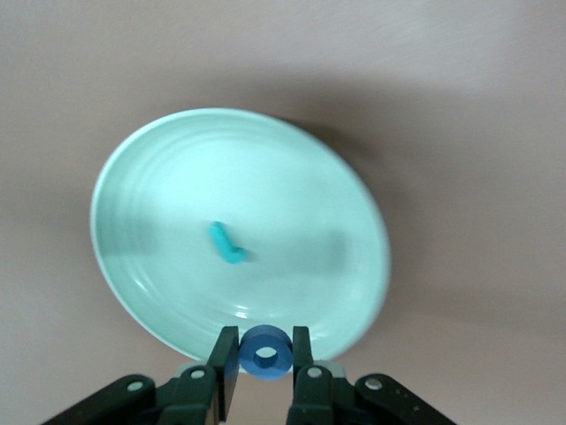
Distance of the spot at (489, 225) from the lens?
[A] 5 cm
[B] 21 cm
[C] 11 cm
[B] 21 cm
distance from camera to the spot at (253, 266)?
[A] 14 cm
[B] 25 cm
[B] 25 cm
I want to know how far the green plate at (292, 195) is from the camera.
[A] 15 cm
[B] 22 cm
[B] 22 cm
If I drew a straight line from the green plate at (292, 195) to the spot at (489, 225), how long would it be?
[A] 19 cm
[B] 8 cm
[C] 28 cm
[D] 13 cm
[D] 13 cm
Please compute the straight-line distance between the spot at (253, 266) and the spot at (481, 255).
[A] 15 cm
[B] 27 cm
[A] 15 cm
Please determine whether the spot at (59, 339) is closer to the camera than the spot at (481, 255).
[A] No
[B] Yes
[A] No
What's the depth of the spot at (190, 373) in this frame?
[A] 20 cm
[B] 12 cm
[B] 12 cm
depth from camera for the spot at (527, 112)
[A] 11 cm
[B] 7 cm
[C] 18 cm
[C] 18 cm
